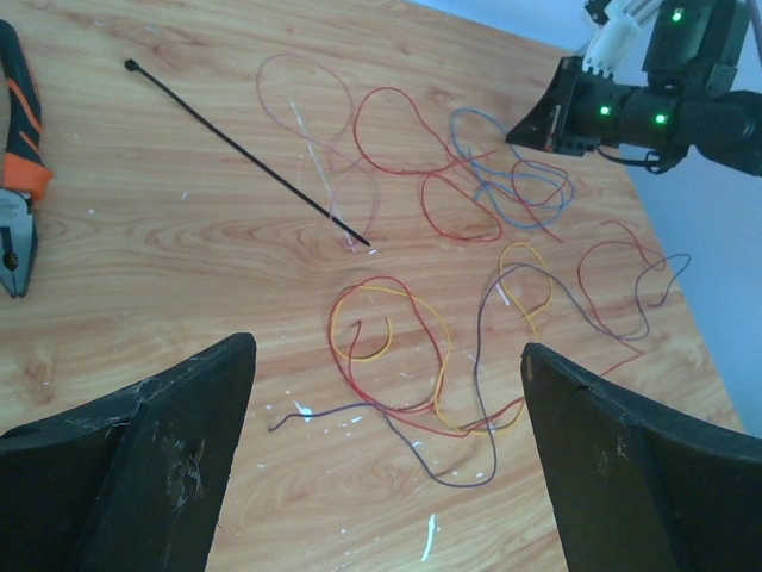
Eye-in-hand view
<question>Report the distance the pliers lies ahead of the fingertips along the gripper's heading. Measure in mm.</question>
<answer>152 millimeters</answer>
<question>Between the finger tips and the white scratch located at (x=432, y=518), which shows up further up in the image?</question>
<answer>the finger tips</answer>
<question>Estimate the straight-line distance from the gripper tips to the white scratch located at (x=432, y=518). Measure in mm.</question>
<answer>273 millimeters</answer>
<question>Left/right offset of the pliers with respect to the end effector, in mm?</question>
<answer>232 millimeters to the left</answer>
